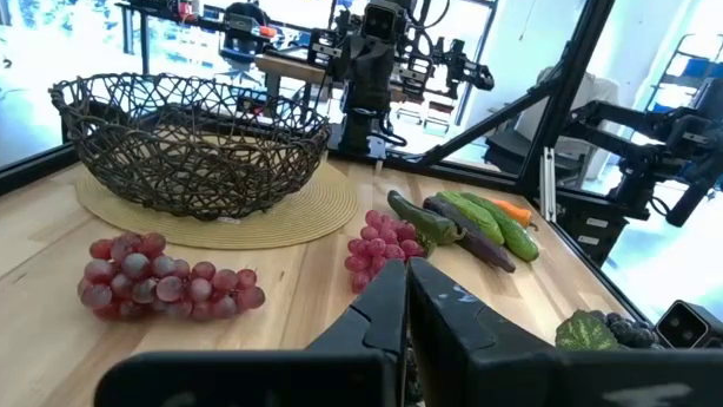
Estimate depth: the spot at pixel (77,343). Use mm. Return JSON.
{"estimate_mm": 266}
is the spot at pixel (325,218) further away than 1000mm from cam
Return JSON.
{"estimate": false}
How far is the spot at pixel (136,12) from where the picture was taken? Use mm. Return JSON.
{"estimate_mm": 4131}
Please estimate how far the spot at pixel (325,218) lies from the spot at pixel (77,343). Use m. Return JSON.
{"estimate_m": 0.292}
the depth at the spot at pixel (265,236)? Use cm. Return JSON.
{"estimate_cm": 43.6}
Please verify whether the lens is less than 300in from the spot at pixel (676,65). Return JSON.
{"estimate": true}
